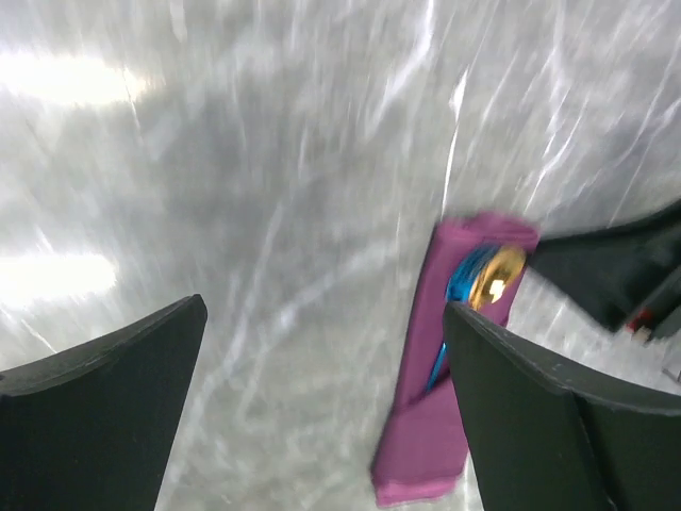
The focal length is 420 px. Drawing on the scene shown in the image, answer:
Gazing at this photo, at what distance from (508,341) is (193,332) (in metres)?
0.097

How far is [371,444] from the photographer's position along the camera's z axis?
1.141 ft

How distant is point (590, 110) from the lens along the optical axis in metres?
0.332

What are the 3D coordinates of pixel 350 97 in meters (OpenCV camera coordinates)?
(0.007, -0.098, 0.254)

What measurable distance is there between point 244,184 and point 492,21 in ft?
0.648

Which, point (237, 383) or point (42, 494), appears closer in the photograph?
point (42, 494)

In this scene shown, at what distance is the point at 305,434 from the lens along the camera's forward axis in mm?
318

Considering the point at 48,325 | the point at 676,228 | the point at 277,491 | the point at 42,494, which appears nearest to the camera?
the point at 42,494

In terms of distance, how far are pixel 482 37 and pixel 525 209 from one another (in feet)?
0.443

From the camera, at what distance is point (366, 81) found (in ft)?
0.835

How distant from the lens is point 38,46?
0.190 meters

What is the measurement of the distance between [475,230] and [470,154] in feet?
0.180

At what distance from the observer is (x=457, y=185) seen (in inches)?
11.95

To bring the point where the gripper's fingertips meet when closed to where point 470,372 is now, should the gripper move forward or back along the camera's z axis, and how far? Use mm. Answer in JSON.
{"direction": "back", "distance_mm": 32}

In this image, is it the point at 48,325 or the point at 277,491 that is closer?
the point at 48,325

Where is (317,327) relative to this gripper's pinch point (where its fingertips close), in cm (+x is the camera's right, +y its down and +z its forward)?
(-0.9, 3.1, 14.4)

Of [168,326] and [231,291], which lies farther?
[231,291]

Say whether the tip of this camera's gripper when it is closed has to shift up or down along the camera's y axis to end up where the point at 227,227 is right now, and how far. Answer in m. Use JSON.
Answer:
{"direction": "up", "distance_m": 0.036}

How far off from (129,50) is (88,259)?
0.110 metres

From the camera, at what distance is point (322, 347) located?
0.984 ft

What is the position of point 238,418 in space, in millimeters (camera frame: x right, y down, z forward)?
(-70, 113, 291)

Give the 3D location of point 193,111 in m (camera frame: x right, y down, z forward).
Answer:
(-0.078, -0.079, 0.223)

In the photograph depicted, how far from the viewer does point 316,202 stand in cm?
26.5

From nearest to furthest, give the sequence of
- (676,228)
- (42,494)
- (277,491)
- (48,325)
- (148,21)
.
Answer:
(42,494)
(148,21)
(48,325)
(676,228)
(277,491)

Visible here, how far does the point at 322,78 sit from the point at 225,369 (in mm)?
194

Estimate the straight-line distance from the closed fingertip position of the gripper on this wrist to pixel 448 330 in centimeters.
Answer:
4.5

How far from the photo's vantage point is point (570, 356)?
16.56 inches
